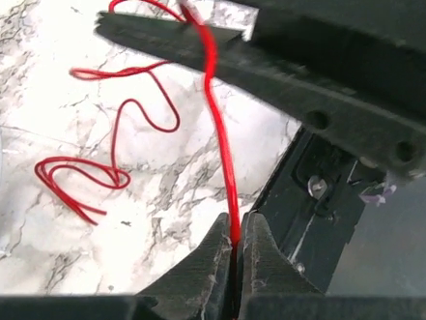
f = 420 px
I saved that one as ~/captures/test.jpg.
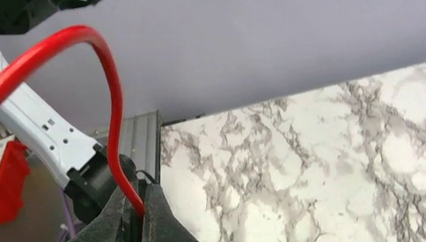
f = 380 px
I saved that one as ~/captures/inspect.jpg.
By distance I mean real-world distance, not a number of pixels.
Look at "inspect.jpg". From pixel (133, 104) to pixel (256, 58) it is 25.5 cm.
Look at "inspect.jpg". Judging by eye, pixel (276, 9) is 68.2 cm from the camera.
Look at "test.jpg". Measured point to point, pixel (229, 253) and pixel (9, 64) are 31.2 cm apart.
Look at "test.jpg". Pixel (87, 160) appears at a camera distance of 36.3 cm.
